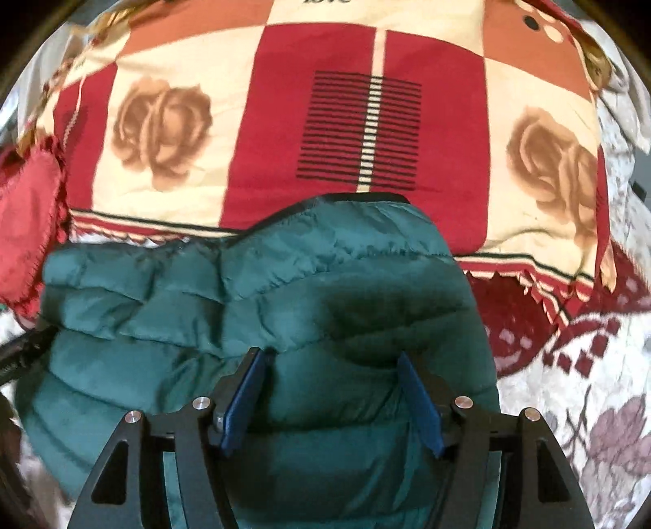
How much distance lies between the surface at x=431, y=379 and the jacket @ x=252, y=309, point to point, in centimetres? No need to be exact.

about 10 centimetres

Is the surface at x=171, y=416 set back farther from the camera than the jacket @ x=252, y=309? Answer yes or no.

no

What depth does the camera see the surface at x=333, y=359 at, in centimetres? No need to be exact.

about 11 centimetres

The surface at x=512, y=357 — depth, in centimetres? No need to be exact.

about 19 centimetres

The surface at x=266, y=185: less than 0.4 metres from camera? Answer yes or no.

yes

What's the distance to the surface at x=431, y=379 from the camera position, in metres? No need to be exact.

about 0.08 metres

